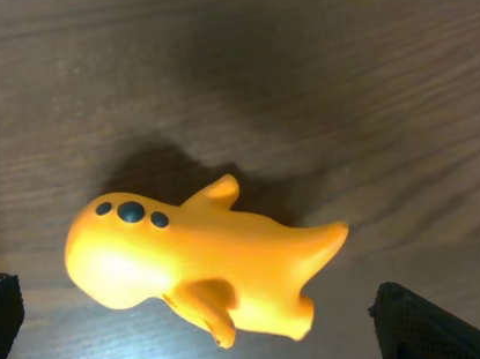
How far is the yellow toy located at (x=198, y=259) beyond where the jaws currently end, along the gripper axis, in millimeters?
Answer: 80 millimeters
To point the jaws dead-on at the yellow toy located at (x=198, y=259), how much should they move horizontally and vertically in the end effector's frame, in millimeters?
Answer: 2 millimeters to the right, 46 millimeters down
